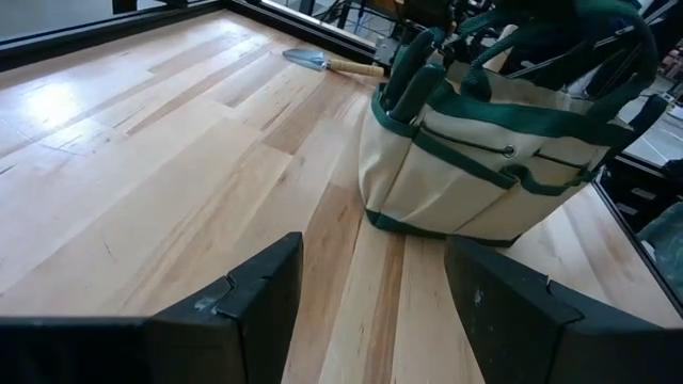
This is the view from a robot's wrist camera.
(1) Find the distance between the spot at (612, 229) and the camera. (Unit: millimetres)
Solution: 484
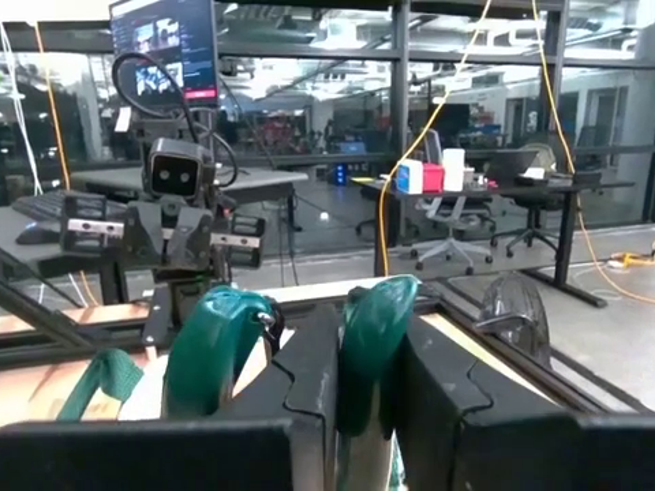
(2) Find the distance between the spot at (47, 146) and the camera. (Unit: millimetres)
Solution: 2959
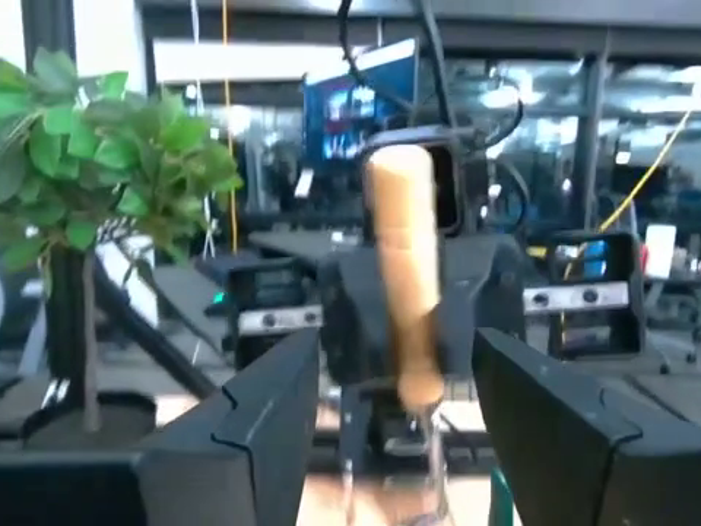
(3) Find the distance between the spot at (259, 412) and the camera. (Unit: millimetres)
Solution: 66
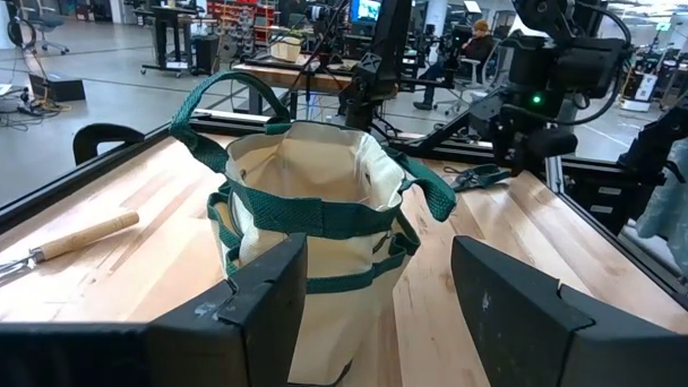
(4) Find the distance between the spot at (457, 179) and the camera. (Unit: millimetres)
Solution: 665
